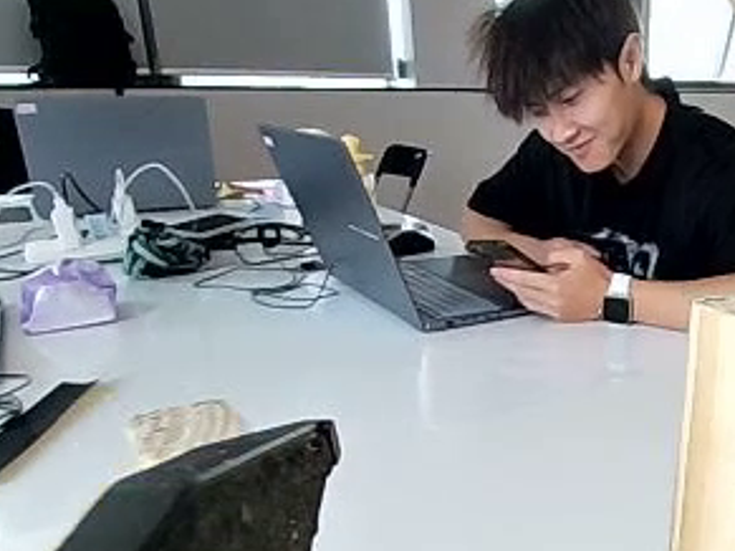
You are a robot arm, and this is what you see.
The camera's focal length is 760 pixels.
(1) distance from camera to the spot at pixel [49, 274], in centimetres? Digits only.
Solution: 101.2
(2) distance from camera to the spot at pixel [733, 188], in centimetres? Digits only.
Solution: 88.6
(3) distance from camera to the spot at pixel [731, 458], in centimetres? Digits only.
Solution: 19.4
